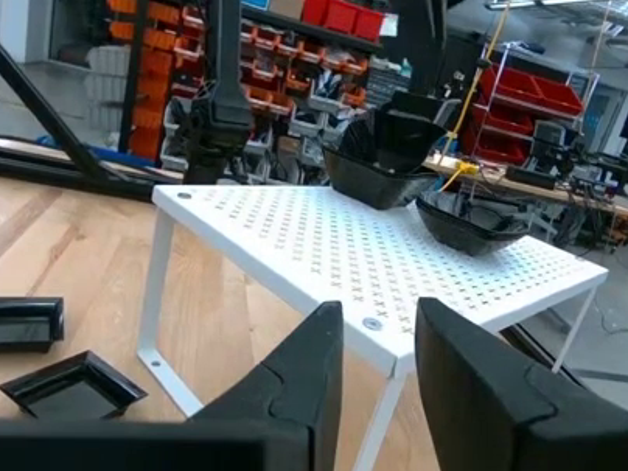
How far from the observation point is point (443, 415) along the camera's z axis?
0.08 metres

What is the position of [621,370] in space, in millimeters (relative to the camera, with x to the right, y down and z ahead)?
(1581, 696, 2524)

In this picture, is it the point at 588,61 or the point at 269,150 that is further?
the point at 588,61

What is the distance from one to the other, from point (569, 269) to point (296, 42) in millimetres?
2151

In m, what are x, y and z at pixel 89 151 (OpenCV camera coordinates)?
(-0.312, -0.117, 0.698)

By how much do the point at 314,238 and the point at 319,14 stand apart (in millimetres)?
2214

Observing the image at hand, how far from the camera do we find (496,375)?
69 millimetres

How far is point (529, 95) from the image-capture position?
3282 mm

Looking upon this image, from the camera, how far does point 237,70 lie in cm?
69.9

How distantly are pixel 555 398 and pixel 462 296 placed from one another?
0.24 metres

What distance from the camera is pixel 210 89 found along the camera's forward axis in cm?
68.1

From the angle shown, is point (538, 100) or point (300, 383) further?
point (538, 100)

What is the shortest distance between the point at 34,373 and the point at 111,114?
273.4 cm

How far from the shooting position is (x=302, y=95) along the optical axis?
2436 millimetres

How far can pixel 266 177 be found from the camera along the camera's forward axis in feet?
8.27

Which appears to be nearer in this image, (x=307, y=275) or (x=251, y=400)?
(x=251, y=400)

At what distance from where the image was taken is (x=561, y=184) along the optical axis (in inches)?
110.04

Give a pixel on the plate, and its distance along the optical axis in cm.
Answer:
(389, 146), 46.9 cm
